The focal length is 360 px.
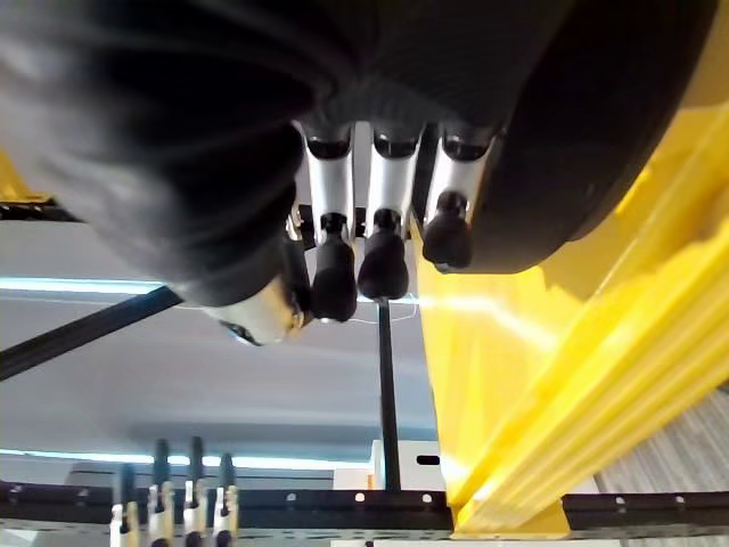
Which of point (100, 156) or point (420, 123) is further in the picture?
point (420, 123)

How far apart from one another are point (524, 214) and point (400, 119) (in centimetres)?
9.3

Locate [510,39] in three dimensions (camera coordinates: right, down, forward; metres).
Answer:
(0.033, -0.051, 0.073)

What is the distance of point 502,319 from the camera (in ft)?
0.744

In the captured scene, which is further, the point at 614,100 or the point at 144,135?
the point at 614,100

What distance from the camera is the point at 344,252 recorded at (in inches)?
4.57

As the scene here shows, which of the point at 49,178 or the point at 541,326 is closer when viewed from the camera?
the point at 49,178

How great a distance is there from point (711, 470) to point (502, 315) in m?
0.896

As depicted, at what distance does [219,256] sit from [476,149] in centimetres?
8.3

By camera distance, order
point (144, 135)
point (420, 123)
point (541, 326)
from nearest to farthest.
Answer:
1. point (144, 135)
2. point (420, 123)
3. point (541, 326)

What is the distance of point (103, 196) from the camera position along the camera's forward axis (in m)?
0.065

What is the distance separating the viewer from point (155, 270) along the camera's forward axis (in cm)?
8.0

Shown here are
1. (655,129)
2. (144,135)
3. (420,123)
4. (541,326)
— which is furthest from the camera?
(541,326)

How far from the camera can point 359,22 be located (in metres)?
0.063

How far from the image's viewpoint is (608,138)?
12.8cm

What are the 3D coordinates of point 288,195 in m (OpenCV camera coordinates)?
(-0.013, -0.021, 0.080)

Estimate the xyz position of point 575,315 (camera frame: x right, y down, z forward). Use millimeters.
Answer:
(99, 11, 155)

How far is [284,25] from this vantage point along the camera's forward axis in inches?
2.17

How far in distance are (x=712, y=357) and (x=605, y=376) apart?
0.110 ft

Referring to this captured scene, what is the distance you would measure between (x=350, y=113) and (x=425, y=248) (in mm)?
46

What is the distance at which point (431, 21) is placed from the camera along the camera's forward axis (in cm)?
6.8

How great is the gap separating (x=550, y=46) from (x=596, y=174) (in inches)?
2.09

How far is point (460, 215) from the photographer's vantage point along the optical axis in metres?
0.117
